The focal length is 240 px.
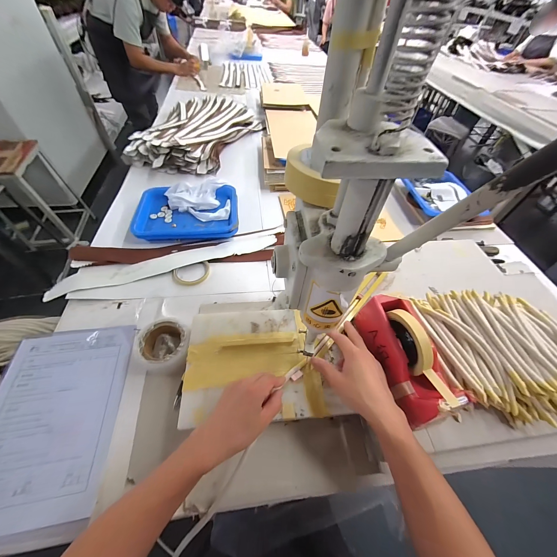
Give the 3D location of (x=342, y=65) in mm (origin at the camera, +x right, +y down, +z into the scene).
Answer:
(57, -189, 215)

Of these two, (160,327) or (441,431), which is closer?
(441,431)

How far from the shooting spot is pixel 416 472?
0.981 feet

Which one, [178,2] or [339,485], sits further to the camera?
[178,2]

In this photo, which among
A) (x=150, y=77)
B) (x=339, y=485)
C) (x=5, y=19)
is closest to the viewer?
(x=339, y=485)

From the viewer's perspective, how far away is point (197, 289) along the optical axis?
59.2 centimetres

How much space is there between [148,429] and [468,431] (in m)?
0.52

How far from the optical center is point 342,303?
0.827ft

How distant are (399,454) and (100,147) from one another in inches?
94.89

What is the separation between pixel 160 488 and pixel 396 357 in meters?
0.36

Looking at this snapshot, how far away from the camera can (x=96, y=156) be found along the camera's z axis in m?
1.75

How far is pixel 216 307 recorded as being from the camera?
561mm

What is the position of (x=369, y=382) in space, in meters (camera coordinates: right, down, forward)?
(0.129, 0.148, 0.344)

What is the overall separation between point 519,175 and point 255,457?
47.3 cm

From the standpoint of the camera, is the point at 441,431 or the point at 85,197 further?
the point at 85,197

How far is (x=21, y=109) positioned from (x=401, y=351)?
189.6cm

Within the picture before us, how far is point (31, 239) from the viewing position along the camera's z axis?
53.24 inches

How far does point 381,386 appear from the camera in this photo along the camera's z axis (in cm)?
34.1

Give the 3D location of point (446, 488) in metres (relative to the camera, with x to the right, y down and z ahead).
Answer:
(0.210, 0.263, 0.304)

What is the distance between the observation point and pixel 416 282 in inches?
21.81

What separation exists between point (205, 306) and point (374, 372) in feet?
1.25

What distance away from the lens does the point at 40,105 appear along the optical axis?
128.9 cm

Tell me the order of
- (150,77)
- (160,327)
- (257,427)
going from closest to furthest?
(257,427) < (160,327) < (150,77)
